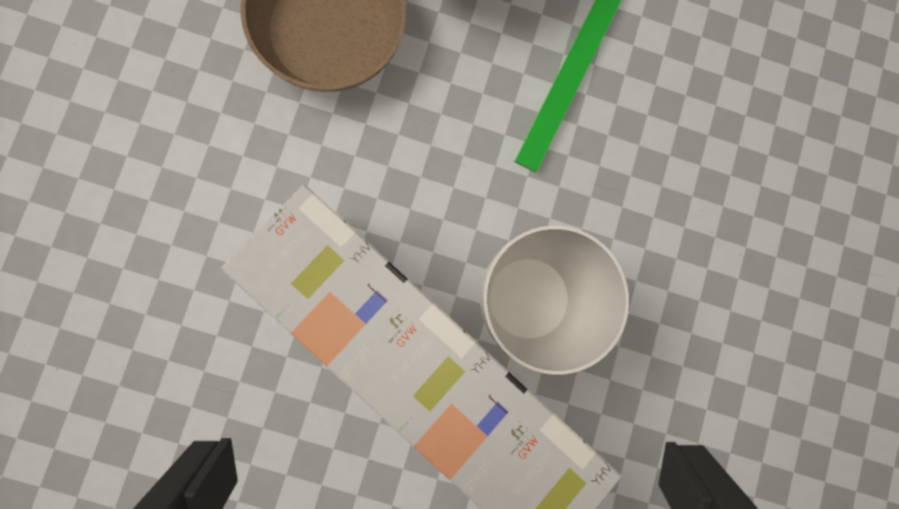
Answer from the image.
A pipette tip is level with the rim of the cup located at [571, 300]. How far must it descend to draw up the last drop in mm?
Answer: ~47 millimeters
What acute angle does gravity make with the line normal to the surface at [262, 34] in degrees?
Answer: ~62 degrees
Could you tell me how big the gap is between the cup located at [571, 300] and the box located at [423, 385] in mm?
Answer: ~5 millimeters
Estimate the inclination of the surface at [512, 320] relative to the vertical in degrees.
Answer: ~90 degrees
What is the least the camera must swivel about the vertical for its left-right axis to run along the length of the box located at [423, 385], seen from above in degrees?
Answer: ~42 degrees
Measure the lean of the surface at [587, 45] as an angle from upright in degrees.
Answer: ~90 degrees
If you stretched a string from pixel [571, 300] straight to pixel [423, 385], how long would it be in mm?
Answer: ~101 millimeters
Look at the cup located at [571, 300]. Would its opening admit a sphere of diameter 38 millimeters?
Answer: yes
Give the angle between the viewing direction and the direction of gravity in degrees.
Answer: ~6 degrees
